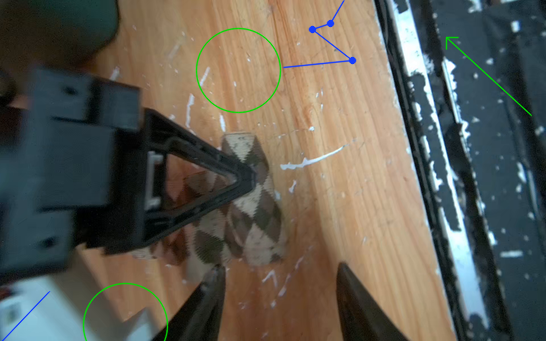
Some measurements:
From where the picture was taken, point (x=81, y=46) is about 10 inches away.
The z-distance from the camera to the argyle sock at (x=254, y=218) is 6 inches.
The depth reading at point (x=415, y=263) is 5 inches.
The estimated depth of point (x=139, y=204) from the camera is 4 inches.
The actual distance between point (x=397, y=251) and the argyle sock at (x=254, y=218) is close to 4 inches.
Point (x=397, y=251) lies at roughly 5 inches from the camera.
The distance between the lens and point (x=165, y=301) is 9 inches.
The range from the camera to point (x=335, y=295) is 6 inches.
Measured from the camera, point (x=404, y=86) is 5 inches away.
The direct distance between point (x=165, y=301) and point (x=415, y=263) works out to 11 inches.
